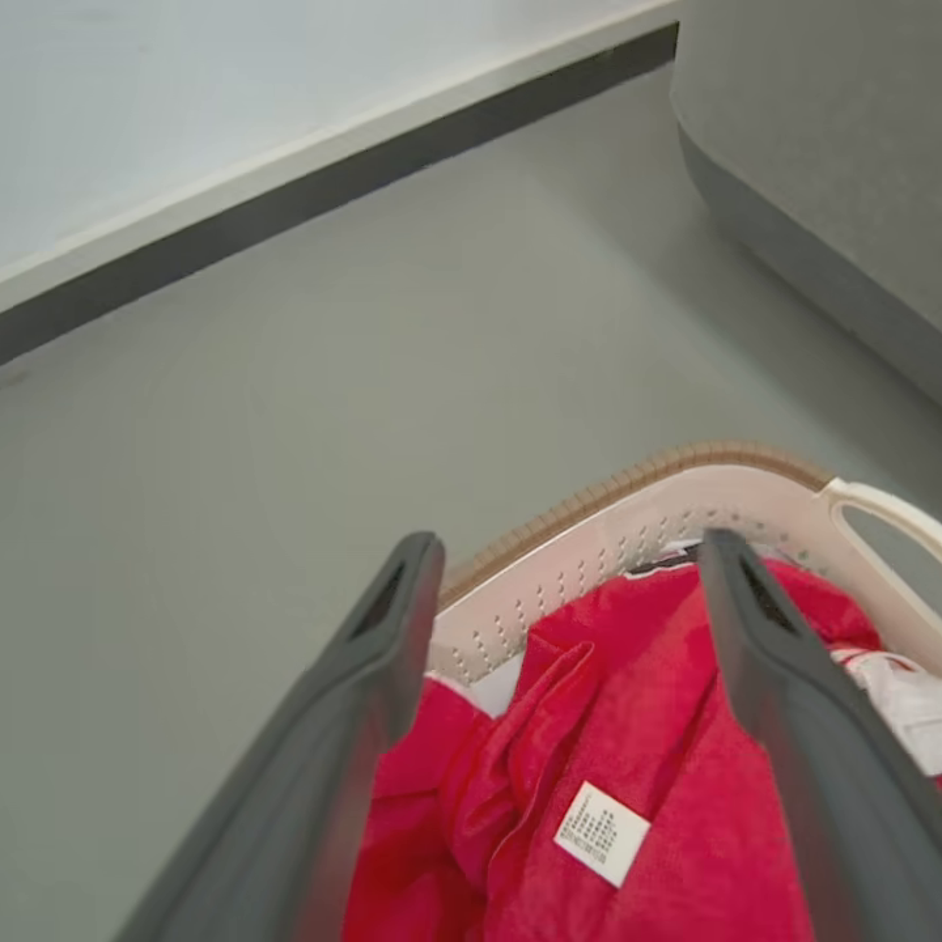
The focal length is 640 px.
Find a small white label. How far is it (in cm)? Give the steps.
Position in the image: (603, 830)
Opposite edges: (566, 812), (635, 856)
Apparent span = √((635 - 566)² + (856 - 812)²) = 82 px
Actual span ≈ 3.2 cm
Distance from the camera = focal length × actual span / apparent span = 640 × 3.2 / 82 = 25.0 cm
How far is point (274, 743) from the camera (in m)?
0.067
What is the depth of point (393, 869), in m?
0.260
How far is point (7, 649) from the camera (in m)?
0.410
